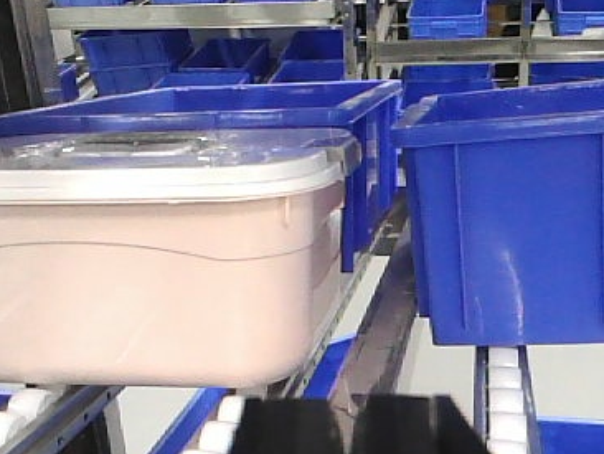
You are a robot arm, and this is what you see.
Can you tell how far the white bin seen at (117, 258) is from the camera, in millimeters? 506 mm
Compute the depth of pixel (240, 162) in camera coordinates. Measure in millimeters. 482 mm
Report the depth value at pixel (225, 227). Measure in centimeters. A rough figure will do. 49 cm
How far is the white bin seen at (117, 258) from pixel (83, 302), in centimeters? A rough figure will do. 4 cm
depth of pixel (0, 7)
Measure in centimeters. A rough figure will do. 95 cm
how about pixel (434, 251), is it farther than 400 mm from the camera Yes
